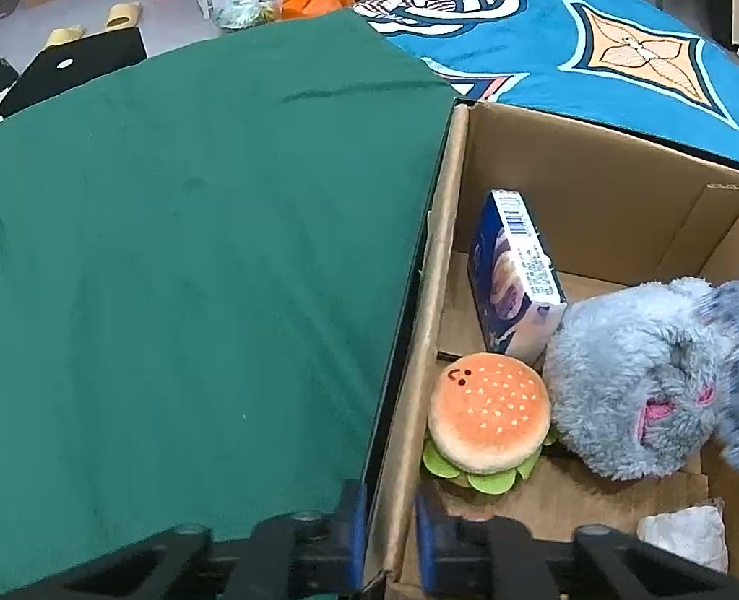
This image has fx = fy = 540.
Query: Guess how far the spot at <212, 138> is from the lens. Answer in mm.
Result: 371 mm.
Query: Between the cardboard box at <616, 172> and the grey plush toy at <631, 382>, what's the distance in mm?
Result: 98 mm.
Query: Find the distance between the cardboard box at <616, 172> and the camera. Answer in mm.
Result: 217 mm.
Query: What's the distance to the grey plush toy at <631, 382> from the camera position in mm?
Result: 173 mm.
